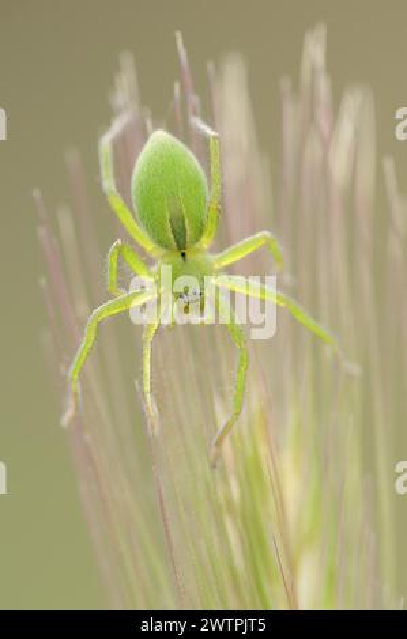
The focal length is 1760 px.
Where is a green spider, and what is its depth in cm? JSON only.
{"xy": [177, 249], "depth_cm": 11.7}
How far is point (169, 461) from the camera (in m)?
0.104
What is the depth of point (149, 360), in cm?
11.0
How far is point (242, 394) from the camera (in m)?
0.111
